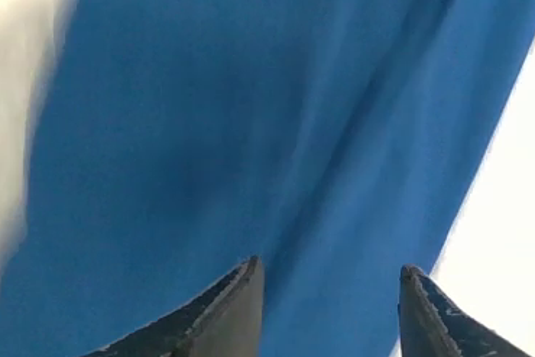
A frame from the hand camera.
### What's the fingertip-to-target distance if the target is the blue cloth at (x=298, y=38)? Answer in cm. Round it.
11 cm

